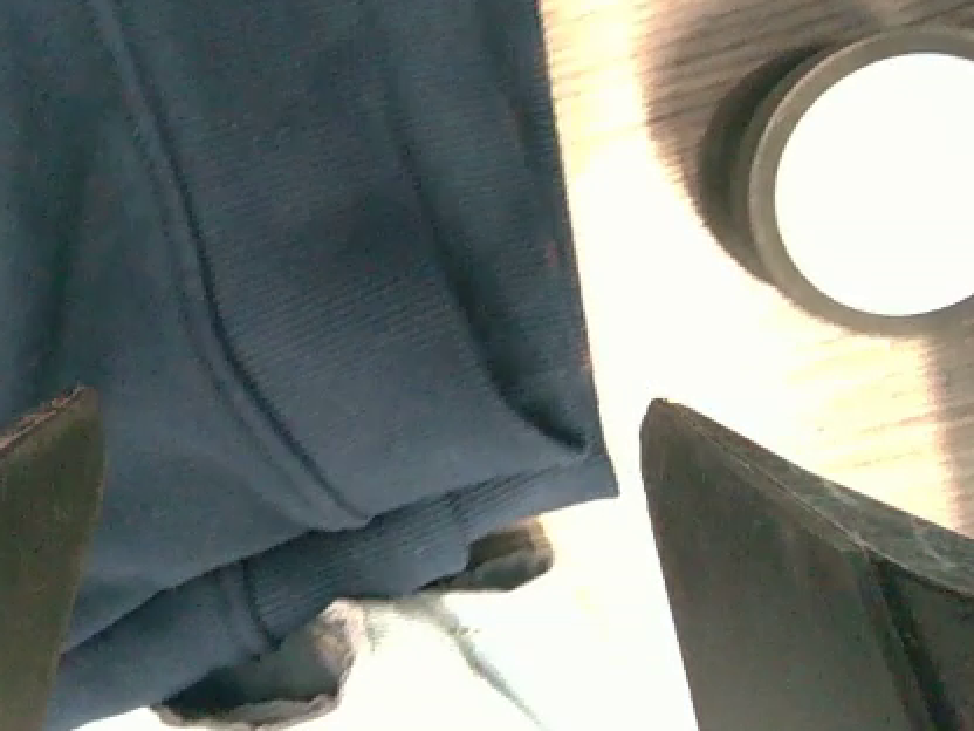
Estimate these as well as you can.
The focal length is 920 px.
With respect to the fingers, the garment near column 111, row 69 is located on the left.
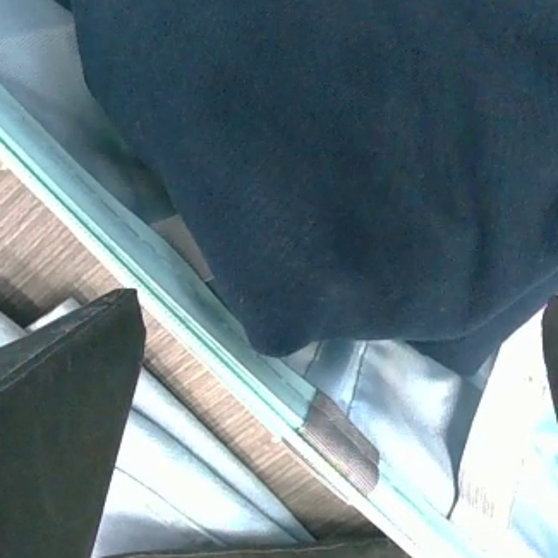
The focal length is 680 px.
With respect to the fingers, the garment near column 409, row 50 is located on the right.
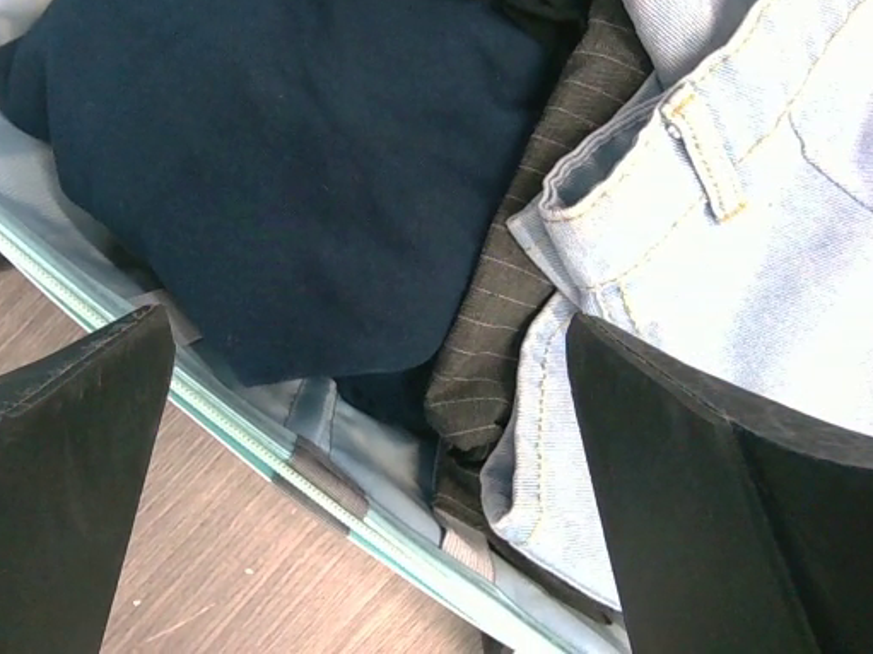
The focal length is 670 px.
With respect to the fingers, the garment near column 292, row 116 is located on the left.
